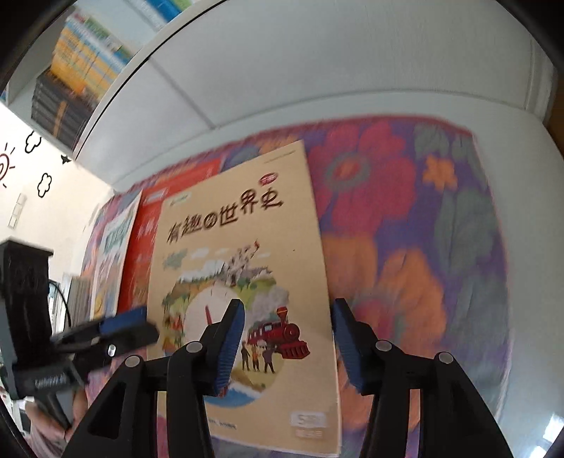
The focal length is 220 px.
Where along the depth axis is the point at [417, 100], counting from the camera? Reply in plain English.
Measured from the camera, the point at [417, 100] is 16.6 cm away.
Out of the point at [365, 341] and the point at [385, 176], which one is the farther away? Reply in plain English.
Ranking the point at [365, 341] and the point at [385, 176] by depth, the farther comes out as the point at [385, 176].
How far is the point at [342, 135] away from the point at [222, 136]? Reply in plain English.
The Euclidean distance from the point at [342, 135] to the point at [222, 136] measures 19.1 cm.
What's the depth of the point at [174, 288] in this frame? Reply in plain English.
Relative to the camera, the point at [174, 288] sits at a depth of 18.0 cm.
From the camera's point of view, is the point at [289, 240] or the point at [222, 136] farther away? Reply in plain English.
Of the point at [222, 136] and the point at [289, 240], the one with the larger depth is the point at [222, 136].
